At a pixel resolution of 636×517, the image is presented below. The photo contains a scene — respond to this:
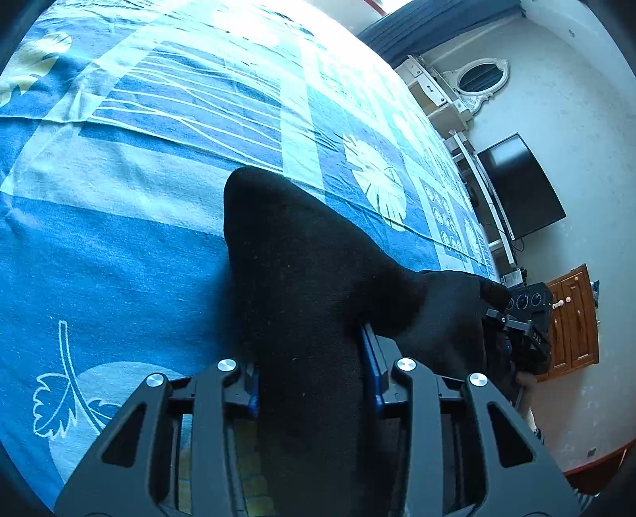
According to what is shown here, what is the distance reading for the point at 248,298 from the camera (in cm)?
9.2

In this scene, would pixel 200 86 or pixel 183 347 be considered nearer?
pixel 183 347

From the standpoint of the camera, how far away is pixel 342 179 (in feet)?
0.702

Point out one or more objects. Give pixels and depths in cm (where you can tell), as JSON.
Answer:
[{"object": "black pants", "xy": [302, 255], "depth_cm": 9.5}, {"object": "blue patterned cover", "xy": [119, 247], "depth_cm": 8.0}, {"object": "dark TV screen", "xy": [521, 187], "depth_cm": 135.9}, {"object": "wooden cabinet", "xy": [576, 318]}]

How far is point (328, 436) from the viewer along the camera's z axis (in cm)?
7.4

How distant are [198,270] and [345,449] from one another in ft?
0.328

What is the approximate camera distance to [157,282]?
8.9cm

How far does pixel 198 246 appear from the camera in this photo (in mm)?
107

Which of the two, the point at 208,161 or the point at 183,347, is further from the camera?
the point at 208,161

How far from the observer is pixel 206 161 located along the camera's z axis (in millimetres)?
125

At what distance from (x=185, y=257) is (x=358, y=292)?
8.1 centimetres

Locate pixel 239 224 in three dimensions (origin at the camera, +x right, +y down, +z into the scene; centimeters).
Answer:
(-3.2, -1.3, 9.7)

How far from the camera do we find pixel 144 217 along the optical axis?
0.302 feet

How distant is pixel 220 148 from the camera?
13.5cm

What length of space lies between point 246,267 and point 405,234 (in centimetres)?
21.6

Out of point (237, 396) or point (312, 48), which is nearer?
point (237, 396)

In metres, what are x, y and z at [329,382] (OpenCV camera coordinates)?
(0.005, 0.048, 0.085)

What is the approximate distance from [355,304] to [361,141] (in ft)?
0.813
